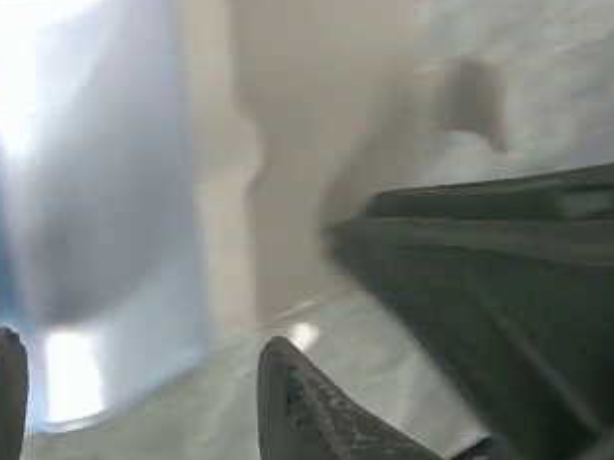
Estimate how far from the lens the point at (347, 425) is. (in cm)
10.2 cm
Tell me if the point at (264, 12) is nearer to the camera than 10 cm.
no
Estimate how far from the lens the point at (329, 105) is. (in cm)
23.5 cm
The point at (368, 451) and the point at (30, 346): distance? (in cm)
12.5 cm
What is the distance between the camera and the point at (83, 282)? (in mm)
200 mm
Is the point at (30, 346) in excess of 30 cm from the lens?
no
